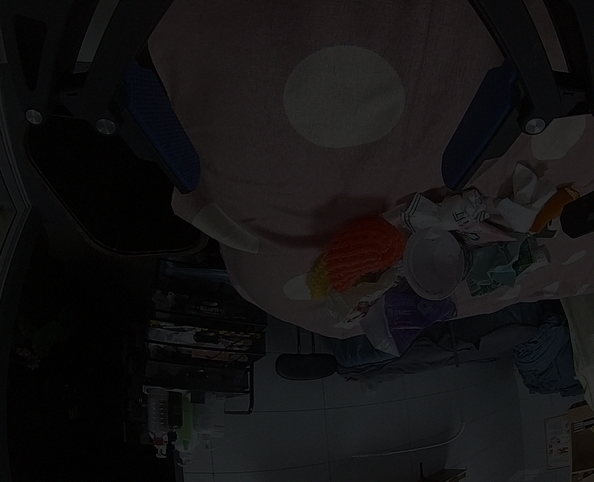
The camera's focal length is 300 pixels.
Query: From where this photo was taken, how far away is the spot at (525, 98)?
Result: 5.6 centimetres
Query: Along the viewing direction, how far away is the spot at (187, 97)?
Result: 19.0 centimetres
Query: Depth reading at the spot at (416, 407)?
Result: 159.8 centimetres
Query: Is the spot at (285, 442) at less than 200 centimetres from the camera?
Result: yes
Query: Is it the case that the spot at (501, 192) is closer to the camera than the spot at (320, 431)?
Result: yes
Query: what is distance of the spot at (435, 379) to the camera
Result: 177.7 centimetres
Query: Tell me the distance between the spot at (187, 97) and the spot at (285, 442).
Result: 146.6 centimetres
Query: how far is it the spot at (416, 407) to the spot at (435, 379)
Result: 29.0 centimetres
